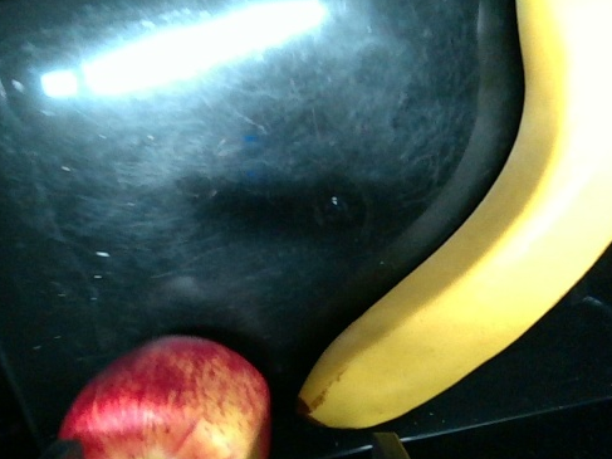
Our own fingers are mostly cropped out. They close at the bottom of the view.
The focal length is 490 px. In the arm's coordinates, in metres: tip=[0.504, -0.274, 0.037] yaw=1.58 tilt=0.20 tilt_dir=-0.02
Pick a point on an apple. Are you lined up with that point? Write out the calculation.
Apple: pixel (170, 445)
Spot straight below the gripper: (230, 446)
Offset right in the picture ≈ -0.017 m
Offset up in the picture ≈ 0.012 m
Picture right, in the arm's axes = (cos(yaw), sin(yaw)) = (cos(1.58), sin(1.58)) = (-0.009, 1.000)
Picture up, in the arm's axes = (-sin(yaw), cos(yaw)) = (-1.000, -0.009)
Move = offset right · picture right + offset up · picture up = -0.017 · (-0.009, 1.000) + 0.012 · (-1.000, -0.009) = (-0.012, -0.017) m
Target = tip + move = (0.504, -0.274) + (-0.012, -0.017) = (0.492, -0.291) m
Length of the move = √((-0.012)² + (-0.017)²) = 0.021 m
Lined up (within 0.02 m)? 0.021 ≥ 0.02, so no
